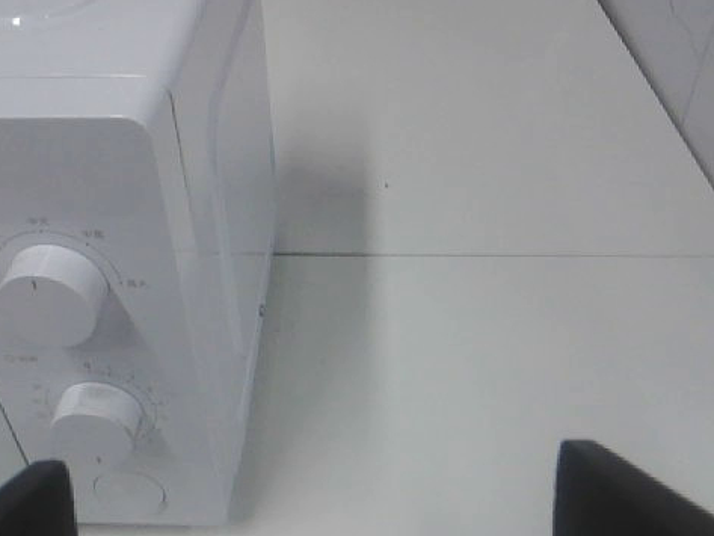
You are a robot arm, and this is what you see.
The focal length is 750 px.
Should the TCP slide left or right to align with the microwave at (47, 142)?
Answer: left
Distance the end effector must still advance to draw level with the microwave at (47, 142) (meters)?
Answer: 0.151 m
